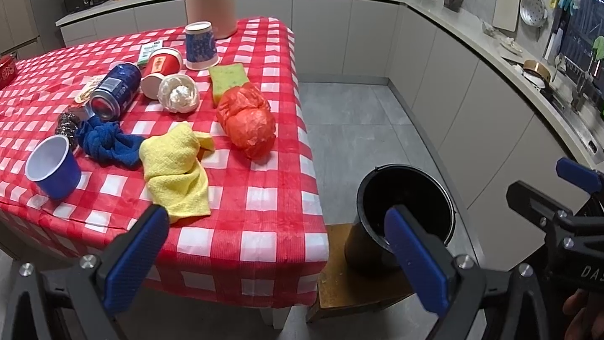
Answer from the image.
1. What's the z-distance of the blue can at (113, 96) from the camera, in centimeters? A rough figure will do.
34cm
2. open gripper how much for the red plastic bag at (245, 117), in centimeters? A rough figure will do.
6cm
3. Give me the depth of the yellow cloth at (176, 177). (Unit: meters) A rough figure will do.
0.25m
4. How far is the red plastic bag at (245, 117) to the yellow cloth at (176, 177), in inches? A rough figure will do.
4in
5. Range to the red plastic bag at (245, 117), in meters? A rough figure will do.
0.30m
